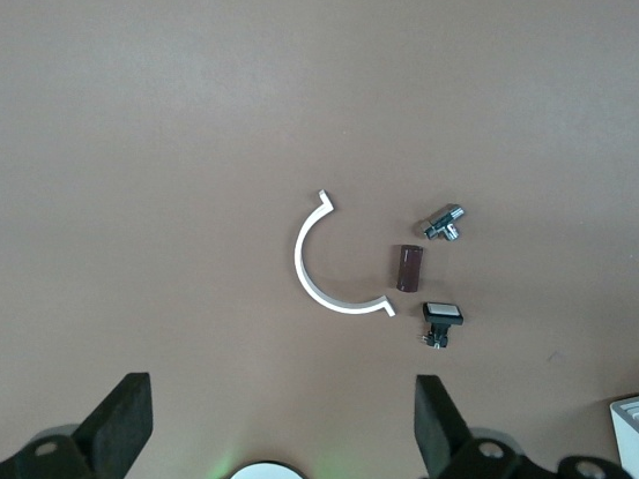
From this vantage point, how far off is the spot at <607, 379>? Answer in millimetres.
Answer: About 660 millimetres
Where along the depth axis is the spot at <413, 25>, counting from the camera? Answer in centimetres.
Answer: About 56.2 centimetres
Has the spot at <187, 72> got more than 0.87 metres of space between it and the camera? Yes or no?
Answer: No
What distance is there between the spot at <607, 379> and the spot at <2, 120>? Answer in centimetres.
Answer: About 94.1 centimetres
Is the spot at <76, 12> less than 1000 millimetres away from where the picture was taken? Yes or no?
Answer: Yes
